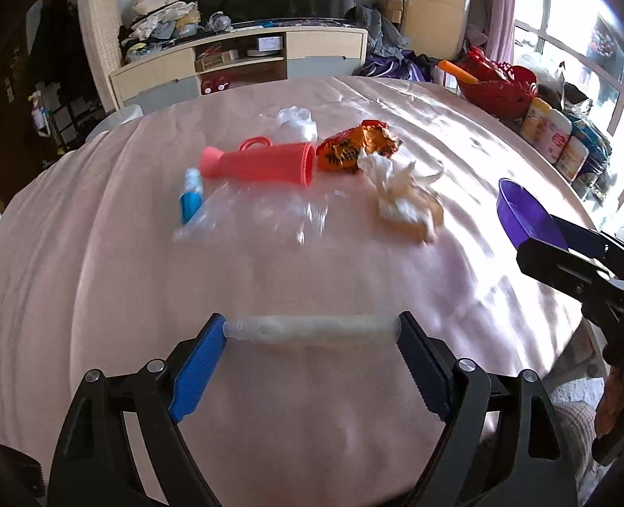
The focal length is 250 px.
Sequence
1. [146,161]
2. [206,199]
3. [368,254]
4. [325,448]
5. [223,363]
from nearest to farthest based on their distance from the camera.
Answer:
1. [325,448]
2. [223,363]
3. [368,254]
4. [206,199]
5. [146,161]

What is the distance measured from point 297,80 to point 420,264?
39.2 centimetres

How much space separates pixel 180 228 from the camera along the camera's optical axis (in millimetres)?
158

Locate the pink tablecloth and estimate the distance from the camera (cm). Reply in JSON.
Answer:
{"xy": [112, 273], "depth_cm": 13.4}

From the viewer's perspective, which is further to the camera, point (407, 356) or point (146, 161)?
point (146, 161)

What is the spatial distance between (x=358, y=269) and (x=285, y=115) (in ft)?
0.49

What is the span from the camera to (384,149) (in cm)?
17.7

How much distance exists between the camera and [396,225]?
163 millimetres

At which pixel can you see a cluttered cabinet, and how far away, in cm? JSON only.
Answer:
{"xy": [240, 61], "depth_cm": 102.4}

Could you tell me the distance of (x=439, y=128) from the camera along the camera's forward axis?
0.27 meters

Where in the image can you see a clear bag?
[296,123]

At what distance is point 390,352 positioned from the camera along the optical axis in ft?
0.38

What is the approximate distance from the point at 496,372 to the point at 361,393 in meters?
0.09

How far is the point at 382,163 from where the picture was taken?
0.511 feet

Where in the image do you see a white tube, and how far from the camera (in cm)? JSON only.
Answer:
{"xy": [312, 331], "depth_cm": 11.1}

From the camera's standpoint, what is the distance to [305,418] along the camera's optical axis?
0.10m

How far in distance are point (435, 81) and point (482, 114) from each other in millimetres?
1350

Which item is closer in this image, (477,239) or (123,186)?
(477,239)

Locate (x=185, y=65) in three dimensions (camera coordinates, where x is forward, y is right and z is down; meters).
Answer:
(0.881, -0.664, -0.978)

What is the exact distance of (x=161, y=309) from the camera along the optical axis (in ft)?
0.40

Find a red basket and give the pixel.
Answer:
(500, 87)

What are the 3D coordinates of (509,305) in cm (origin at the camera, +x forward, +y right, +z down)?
(12.6, 13.4, 3.6)

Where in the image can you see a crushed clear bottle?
(252, 213)
